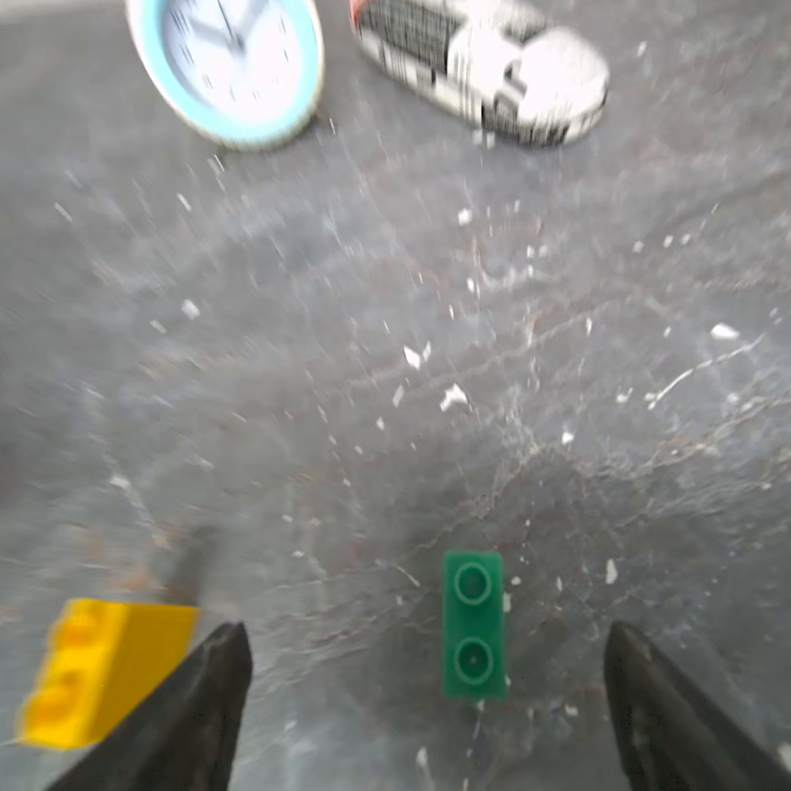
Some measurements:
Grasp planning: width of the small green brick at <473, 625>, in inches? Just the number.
0.6
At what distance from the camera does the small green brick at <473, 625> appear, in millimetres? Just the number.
115
